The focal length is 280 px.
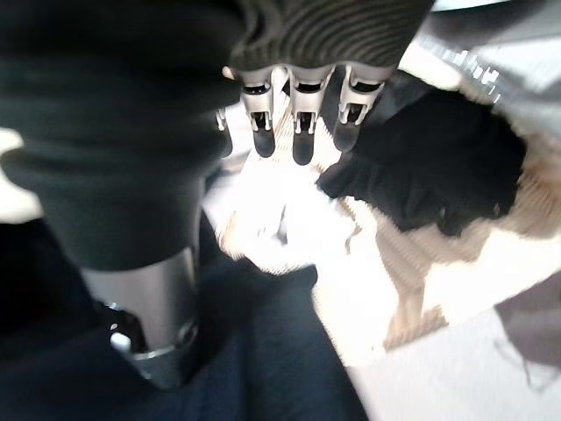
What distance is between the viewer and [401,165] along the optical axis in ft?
0.877

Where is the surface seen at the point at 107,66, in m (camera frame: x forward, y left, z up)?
(0.059, 0.034, 0.034)

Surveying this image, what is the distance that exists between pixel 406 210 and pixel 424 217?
2.0 cm

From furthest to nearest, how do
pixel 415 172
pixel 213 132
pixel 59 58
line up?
pixel 415 172 → pixel 213 132 → pixel 59 58

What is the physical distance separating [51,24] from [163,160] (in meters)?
0.037

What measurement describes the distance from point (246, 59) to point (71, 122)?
0.150ft

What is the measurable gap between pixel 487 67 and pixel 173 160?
0.889 feet

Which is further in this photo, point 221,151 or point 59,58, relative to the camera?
point 221,151

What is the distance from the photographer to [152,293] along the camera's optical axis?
0.350 feet

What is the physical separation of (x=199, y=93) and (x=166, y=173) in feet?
0.083

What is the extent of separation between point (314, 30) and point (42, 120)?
6.7 cm

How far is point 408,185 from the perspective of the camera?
0.273m

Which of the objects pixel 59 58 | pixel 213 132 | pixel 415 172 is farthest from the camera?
pixel 415 172

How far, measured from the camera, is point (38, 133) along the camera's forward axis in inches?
2.66

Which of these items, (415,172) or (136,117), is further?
(415,172)

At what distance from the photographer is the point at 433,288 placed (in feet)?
1.113

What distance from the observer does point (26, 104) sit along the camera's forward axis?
0.202 ft

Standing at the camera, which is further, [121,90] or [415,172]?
[415,172]

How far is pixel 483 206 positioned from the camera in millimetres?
248

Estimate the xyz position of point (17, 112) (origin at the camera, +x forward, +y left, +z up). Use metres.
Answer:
(0.063, 0.057, 0.025)

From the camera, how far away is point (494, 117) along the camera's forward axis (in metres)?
0.235

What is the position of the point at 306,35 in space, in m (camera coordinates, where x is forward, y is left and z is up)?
(0.065, -0.009, 0.044)

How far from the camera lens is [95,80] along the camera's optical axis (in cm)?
6.0
